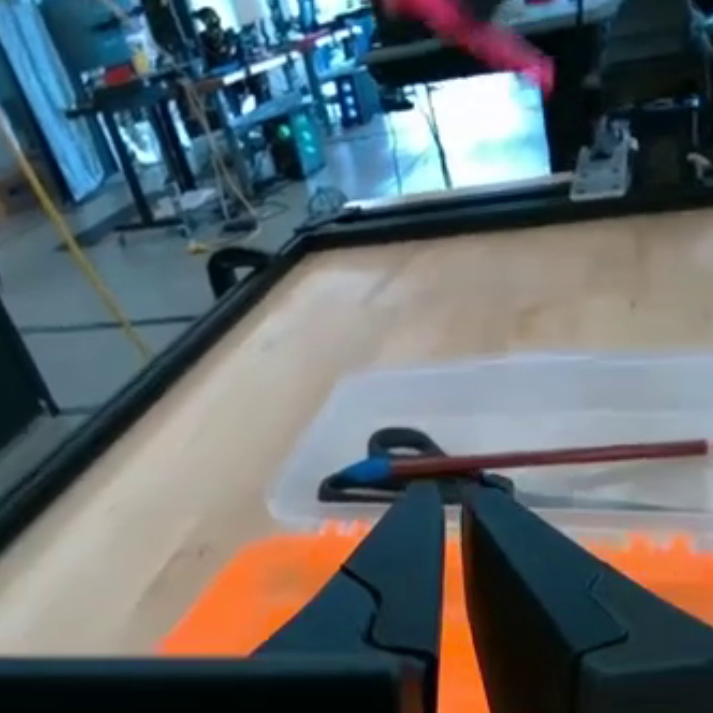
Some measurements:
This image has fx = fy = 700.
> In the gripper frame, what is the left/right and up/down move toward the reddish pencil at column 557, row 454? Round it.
Right: 8 cm; down: 9 cm
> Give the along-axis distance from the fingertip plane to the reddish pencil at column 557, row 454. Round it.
21 cm
